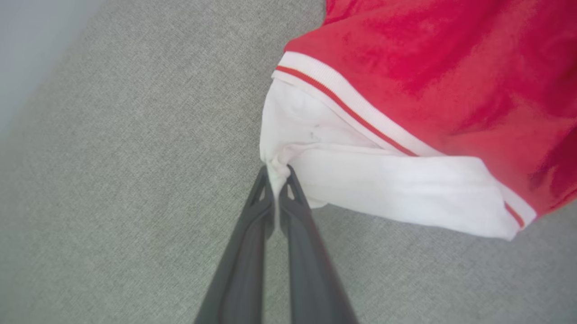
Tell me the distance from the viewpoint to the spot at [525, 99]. 0.125 metres
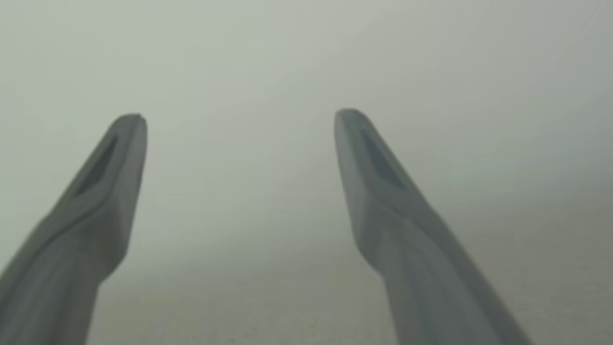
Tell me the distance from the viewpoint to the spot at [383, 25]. 0.517 metres
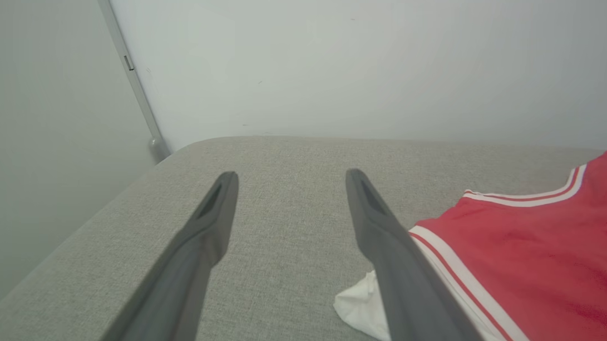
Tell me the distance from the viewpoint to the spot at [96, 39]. 0.575 metres
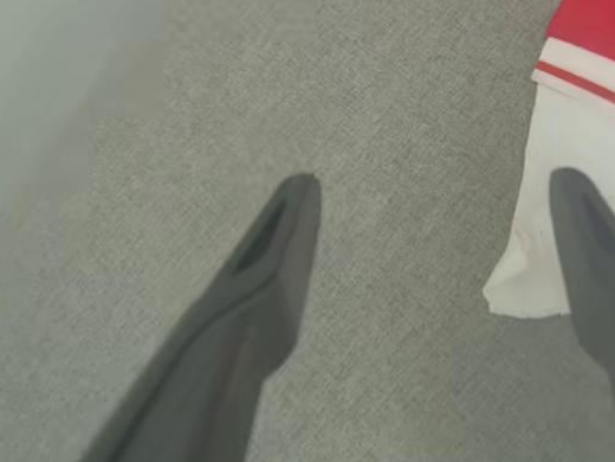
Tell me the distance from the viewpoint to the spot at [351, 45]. 0.250 metres
